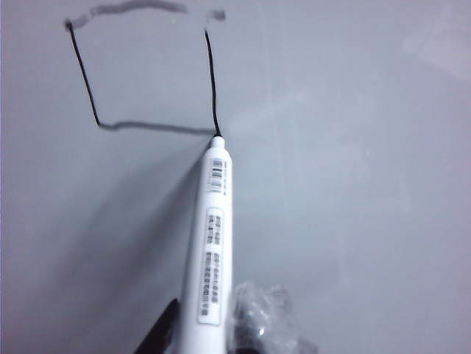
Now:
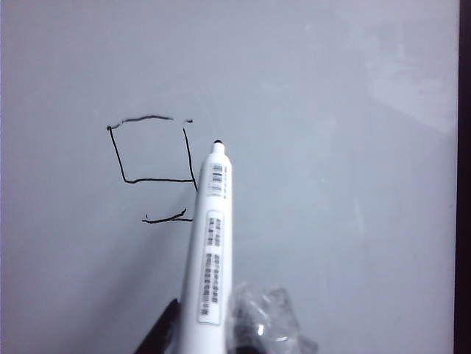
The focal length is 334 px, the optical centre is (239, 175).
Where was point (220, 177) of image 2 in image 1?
moved
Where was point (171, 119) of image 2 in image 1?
[184, 11]
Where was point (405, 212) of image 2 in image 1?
out of view
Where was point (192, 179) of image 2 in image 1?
[214, 129]
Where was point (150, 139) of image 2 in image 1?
[143, 51]
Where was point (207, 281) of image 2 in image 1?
moved
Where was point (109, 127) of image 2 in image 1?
[69, 26]
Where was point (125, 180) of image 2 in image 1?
[99, 122]
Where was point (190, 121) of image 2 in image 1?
[221, 16]
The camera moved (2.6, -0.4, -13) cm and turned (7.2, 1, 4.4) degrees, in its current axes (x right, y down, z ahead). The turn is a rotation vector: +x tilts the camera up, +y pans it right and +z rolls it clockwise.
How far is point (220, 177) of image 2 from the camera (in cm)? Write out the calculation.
Match in image 1: it moved, so can't triangulate
Depth by eye ≈ 13.8 cm
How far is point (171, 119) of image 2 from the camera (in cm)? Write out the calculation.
Match in image 1: (184, 11)
Lens distortion: small
Corrected for the turn = (184, 11) rotated by (-7.2, -1, -4.4) degrees = (171, 64)
Parallax in y = 64 - 119 = -55 px
Pixels from centre = 64 - 175 = -111 px
Depth = (focal length · move down - pixels from centre · move ahead) / parallax = (334 · (-0.4) - (-111) · (-13)) / (-55) = (-133.6 - 1443) / (-55) = -1576.6 / (-55) = 28.7 cm
